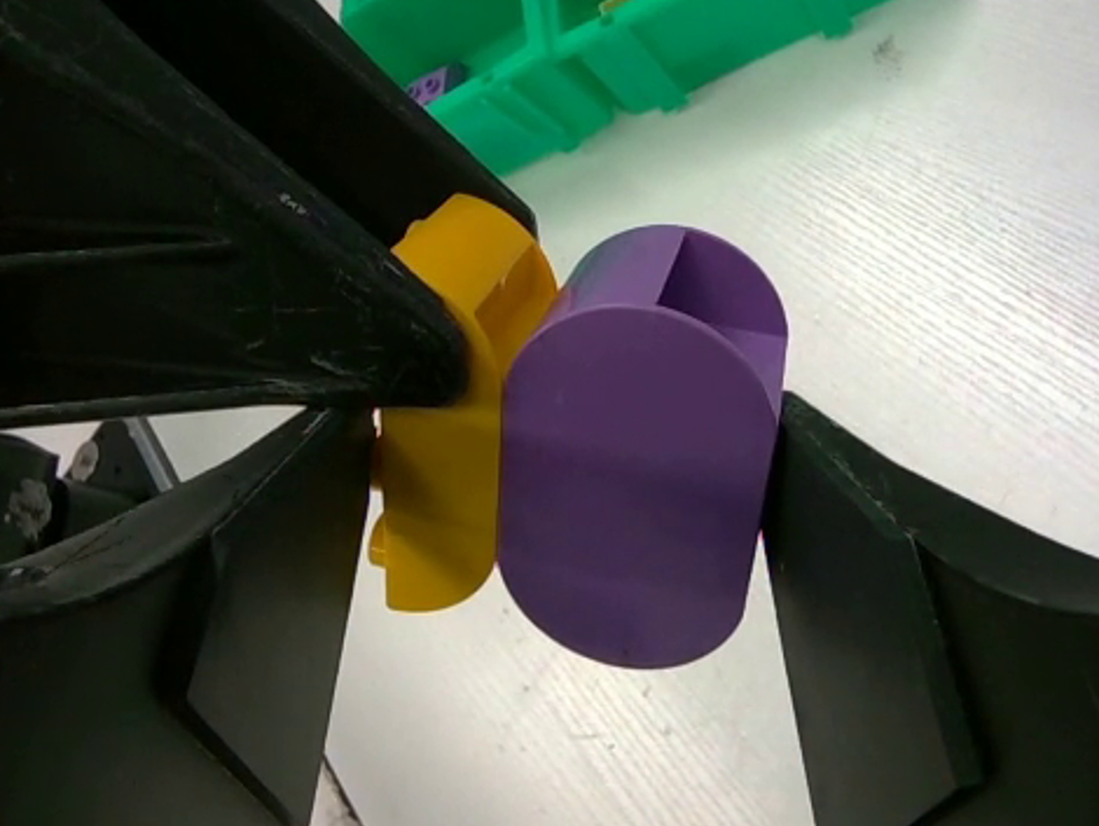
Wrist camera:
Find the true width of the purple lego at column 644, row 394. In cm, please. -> 3.8cm
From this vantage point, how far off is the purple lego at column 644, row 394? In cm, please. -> 12.6cm
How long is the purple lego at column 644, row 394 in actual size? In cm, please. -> 6.8cm
